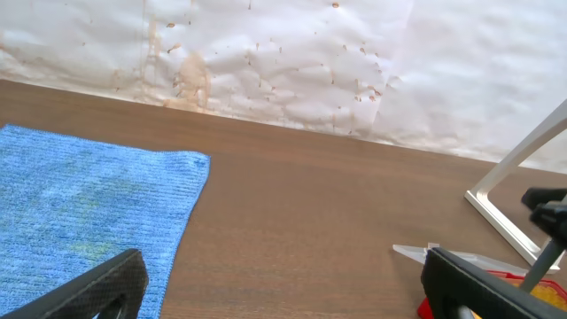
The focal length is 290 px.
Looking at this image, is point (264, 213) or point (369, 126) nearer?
point (264, 213)

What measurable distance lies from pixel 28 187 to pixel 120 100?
11.67 inches

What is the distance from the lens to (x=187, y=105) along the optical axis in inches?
23.63

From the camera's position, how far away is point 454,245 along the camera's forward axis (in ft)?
1.278

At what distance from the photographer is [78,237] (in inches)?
11.08

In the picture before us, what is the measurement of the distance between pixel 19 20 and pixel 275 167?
0.535 m

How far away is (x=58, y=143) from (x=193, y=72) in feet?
0.871

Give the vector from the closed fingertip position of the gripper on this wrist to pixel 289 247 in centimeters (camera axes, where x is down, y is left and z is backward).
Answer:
(6.4, -1.4, -23.4)

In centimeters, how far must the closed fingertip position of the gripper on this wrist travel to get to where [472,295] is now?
5.5

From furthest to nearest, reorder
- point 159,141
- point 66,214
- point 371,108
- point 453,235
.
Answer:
point 371,108, point 159,141, point 453,235, point 66,214

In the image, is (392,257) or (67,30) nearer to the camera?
(392,257)

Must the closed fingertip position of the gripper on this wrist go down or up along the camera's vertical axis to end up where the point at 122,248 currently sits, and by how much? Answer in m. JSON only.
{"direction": "down", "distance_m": 0.051}

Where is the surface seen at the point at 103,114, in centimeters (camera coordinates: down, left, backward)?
(-8.3, 31.4, -51.6)

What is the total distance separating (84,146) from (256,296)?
13.00 inches

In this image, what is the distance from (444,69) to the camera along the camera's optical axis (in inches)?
23.00

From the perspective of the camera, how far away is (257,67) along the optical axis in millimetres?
569

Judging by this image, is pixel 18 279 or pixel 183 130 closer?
pixel 18 279

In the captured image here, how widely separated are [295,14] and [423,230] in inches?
16.79

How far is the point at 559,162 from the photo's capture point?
69.8cm

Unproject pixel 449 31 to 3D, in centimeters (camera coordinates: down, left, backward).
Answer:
(-25.0, -33.4, -55.1)

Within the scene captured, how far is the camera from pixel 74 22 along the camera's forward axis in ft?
1.710

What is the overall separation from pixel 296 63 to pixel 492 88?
42.3cm

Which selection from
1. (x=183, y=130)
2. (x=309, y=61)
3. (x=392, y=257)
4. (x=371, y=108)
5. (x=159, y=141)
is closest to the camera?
(x=392, y=257)

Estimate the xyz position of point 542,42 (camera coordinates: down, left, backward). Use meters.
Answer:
(-0.233, -0.526, -0.565)

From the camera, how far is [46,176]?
1.133 ft

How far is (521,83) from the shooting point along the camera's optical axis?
603 millimetres

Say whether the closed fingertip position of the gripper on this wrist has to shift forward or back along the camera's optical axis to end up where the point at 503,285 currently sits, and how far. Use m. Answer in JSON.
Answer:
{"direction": "back", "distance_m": 0.030}
